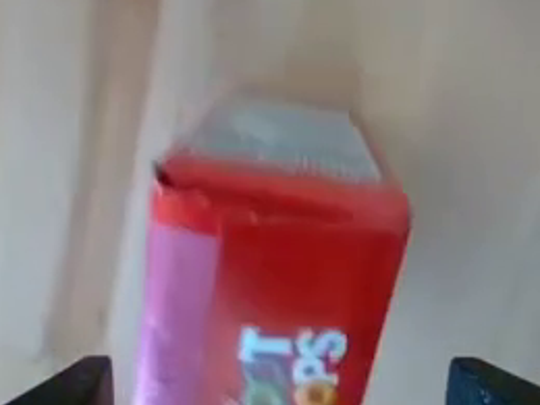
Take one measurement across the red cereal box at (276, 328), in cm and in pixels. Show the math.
Actual size ≈ 3.8 cm
Edge pixels: (143, 308), (377, 344)
Size in pixels = √((377 - 143)² + (344 - 308)²) = 237 px
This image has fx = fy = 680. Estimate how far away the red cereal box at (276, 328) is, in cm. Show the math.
Distance from the camera = focal length × actual size / size in pixels = 680 × 3.8 / 237 = 10.9 cm
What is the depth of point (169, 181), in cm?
10.6
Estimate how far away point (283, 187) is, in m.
0.106
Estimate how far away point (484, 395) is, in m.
0.093
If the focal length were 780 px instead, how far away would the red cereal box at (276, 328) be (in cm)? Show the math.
Distance from the camera = focal length × actual size / size in pixels = 780 × 3.8 / 237 = 12.5 cm
